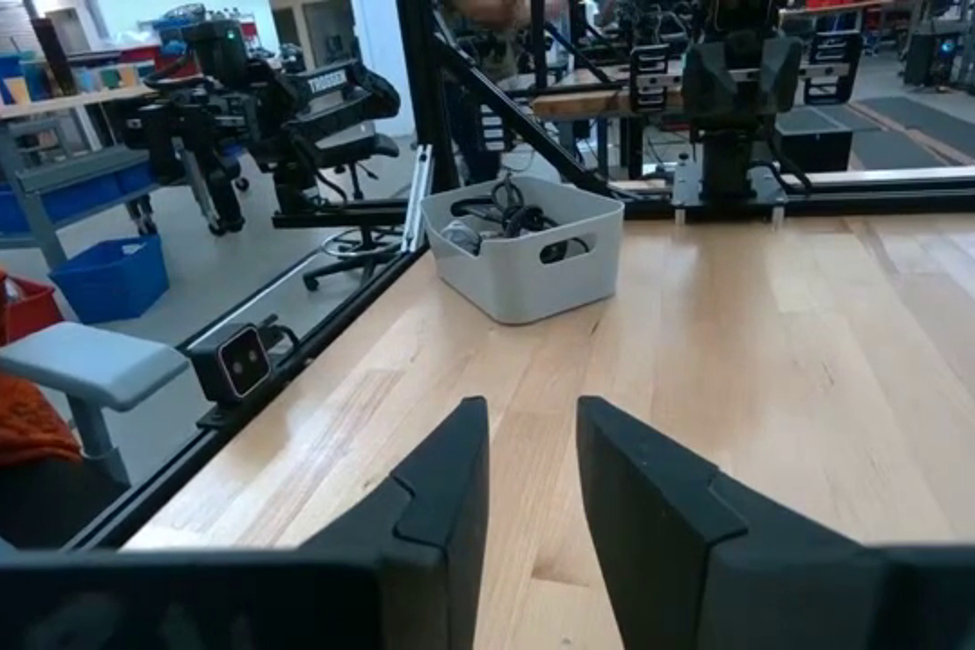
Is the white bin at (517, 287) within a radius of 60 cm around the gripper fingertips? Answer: Yes
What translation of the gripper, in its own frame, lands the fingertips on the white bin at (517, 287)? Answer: Right 1.4 cm; down 8.7 cm; forward 37.5 cm
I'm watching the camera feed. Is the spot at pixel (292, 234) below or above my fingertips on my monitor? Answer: Above
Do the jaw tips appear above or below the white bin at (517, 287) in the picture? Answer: Below
